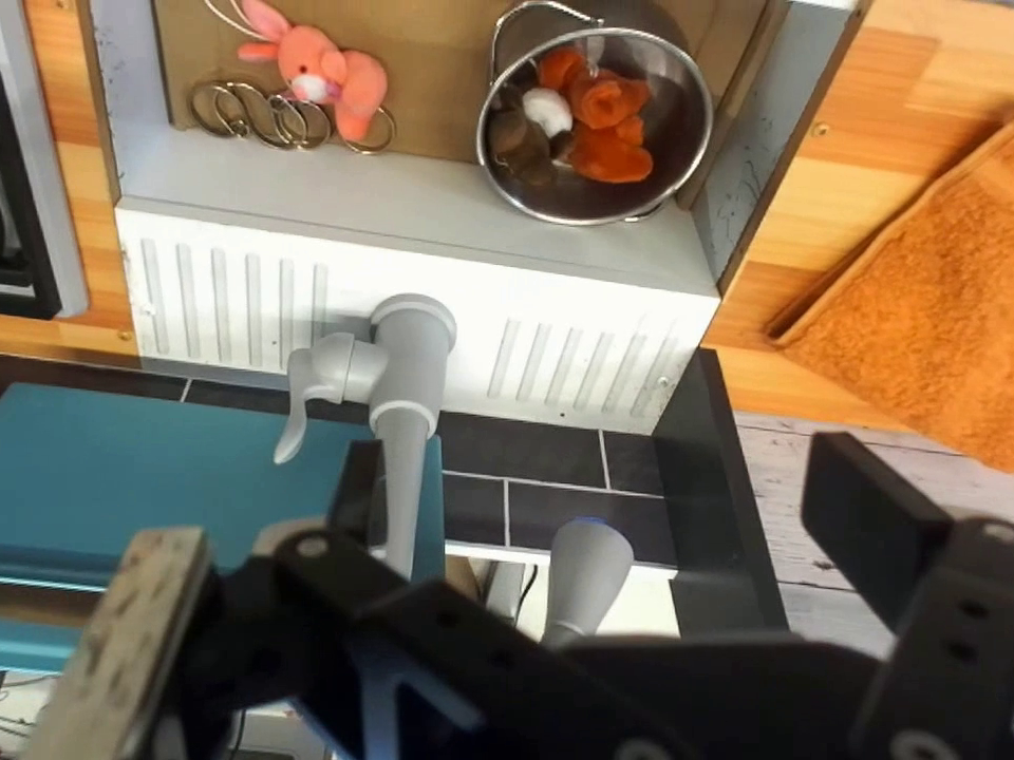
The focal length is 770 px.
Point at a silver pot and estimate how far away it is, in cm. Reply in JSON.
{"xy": [624, 33], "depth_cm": 36.3}
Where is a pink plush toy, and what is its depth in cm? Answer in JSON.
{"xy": [333, 77], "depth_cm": 40.2}
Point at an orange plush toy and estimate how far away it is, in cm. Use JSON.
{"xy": [611, 159], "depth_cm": 41.6}
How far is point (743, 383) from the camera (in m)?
0.462
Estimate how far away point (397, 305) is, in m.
0.421
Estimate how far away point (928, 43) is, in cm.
32.3
